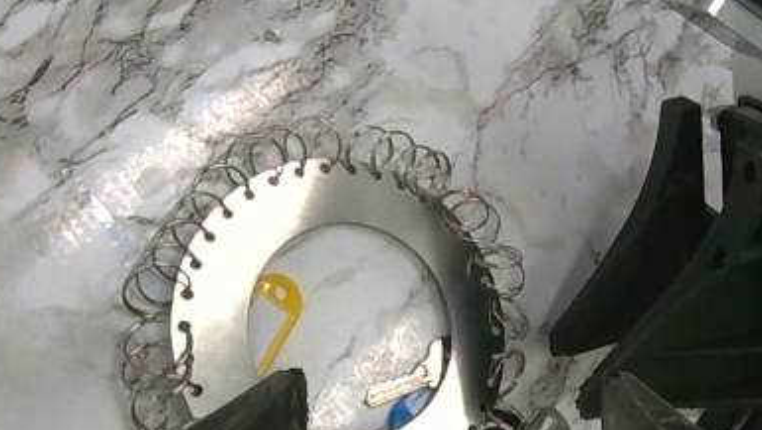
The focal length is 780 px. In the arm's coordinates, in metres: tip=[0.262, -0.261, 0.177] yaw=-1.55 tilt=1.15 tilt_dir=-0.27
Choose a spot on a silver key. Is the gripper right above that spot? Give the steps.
Silver key: pixel (428, 371)
Spot straight below the gripper: (224, 412)
Offset right in the picture ≈ 0.084 m
Offset up in the picture ≈ 0.019 m
Picture right, in the arm's axes = (cos(yaw), sin(yaw)) = (cos(-1.55), sin(-1.55)) = (0.021, -1.000)
Picture up, in the arm's axes = (-sin(yaw), cos(yaw)) = (1.000, 0.021)
Move = offset right · picture right + offset up · picture up = 0.084 · (0.021, -1.000) + 0.019 · (1.000, 0.021) = (0.021, -0.084) m
Target = tip + move = (0.262, -0.261) + (0.021, -0.084) = (0.283, -0.345) m
Length of the move = √(0.021² + (-0.084)²) = 0.087 m
Lined up (within 0.02 m)? 0.087 ≥ 0.02, so no
